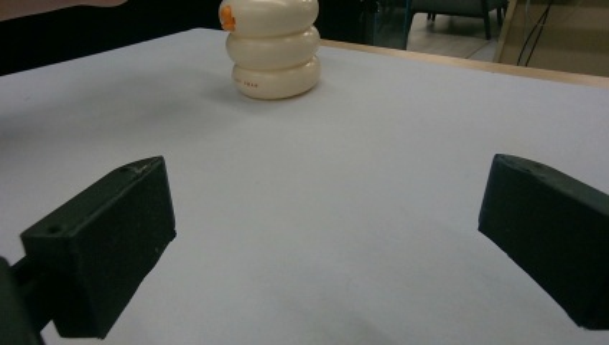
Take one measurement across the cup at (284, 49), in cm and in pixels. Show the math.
Real span ≈ 9.2 cm
Edges: (227, 49), (316, 49)
Span in the image = 316 − 227 = 89 px
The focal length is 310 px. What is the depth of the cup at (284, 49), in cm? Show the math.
Distance = focal length × real span / span in the image = 310 × 9.2 / 89 = 32.0 cm
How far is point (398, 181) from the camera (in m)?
0.215
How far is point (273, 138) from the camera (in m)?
0.275
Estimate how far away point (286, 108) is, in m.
0.324
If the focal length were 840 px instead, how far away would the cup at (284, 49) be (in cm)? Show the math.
Distance = focal length × real span / span in the image = 840 × 9.2 / 89 = 86.8 cm
